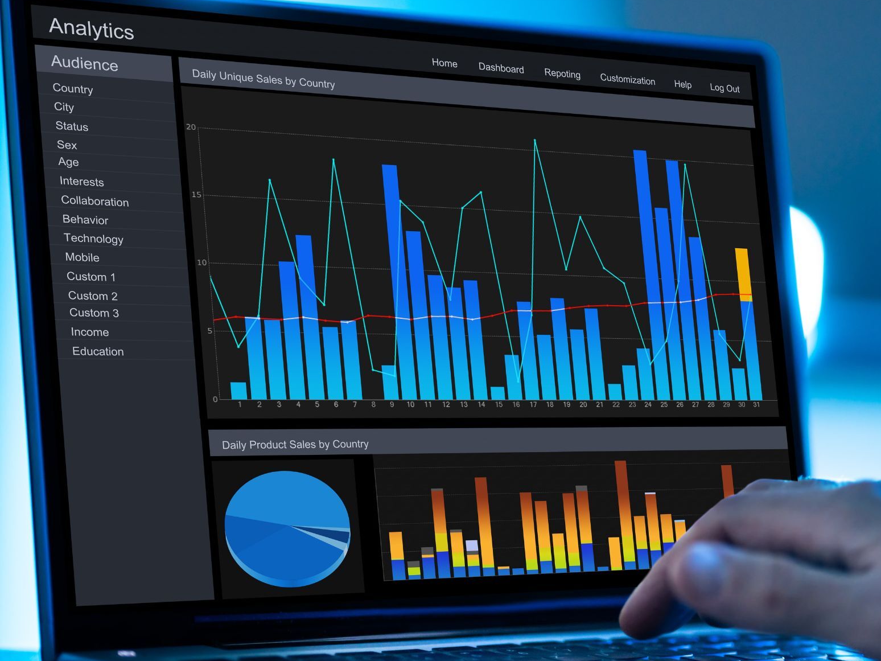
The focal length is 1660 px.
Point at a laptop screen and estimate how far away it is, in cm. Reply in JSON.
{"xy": [395, 307], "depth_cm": 68.2}
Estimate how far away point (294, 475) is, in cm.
64.1
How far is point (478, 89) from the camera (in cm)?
71.4
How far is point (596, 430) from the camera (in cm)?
69.9
